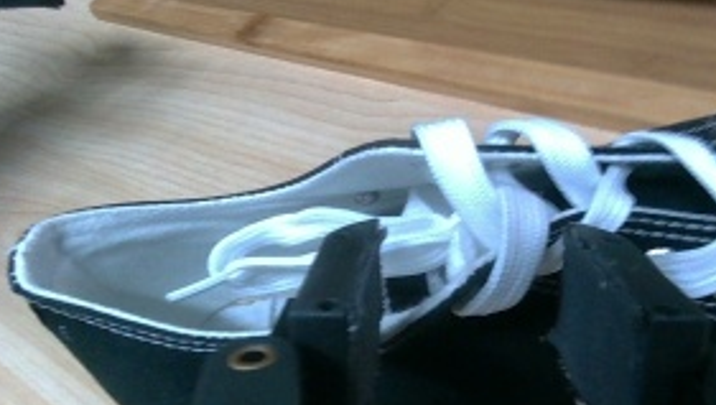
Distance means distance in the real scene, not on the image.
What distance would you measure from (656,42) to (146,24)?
0.291m

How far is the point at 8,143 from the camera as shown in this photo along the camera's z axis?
33.2 centimetres

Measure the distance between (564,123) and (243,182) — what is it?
0.449 feet

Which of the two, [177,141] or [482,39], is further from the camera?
[177,141]

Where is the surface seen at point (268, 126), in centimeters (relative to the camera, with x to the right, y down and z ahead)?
(-4.1, -3.5, 26.8)

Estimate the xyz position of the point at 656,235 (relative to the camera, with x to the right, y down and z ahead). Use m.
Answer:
(0.065, 0.007, 0.113)

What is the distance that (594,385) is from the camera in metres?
0.082

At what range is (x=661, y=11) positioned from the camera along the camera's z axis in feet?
0.748

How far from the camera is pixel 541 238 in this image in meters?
0.112

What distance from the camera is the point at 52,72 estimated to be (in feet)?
1.217

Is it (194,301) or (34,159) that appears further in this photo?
(34,159)

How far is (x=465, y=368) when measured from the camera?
0.118 metres

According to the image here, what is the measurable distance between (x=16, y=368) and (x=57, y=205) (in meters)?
0.086

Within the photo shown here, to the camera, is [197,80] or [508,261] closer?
[508,261]

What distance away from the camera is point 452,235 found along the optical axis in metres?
0.122

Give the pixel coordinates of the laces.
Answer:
(515, 212)

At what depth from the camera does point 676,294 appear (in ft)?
0.235
